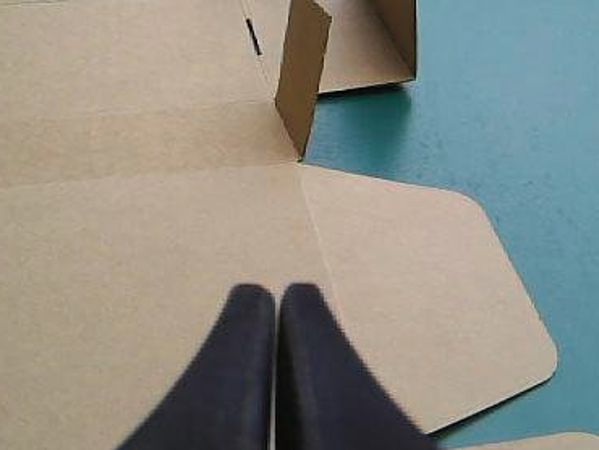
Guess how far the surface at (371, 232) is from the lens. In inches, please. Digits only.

17.7

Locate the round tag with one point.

Round tag not visible

